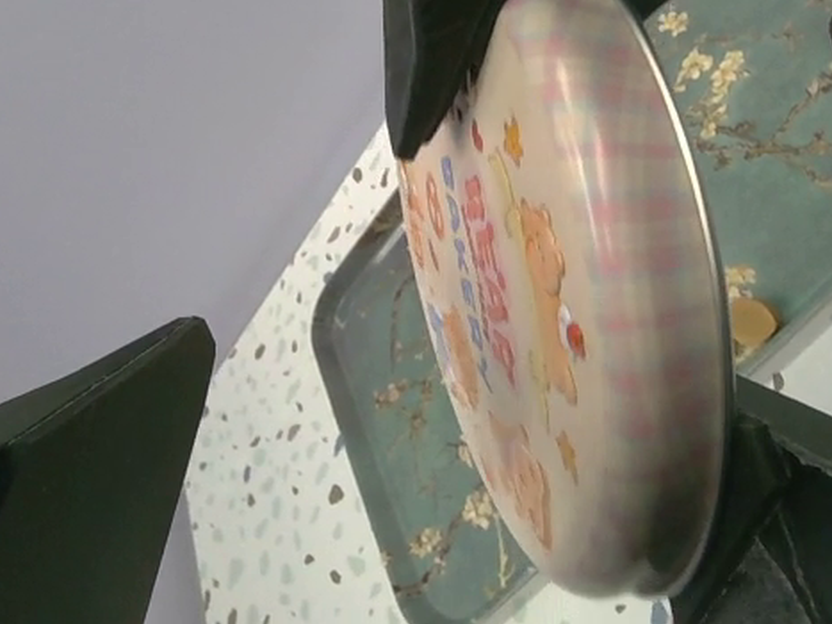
Straight-line distance, gripper fingertips to the round lid in centimeters? Number only. 6.4
Given the gripper's current pointing direction, how far ahead of the fingertips is the tray near (x=822, y=157) in centimeters? Number only. 17.0
Right or left: which way to slide the gripper toward the tray near (x=822, y=157)? right
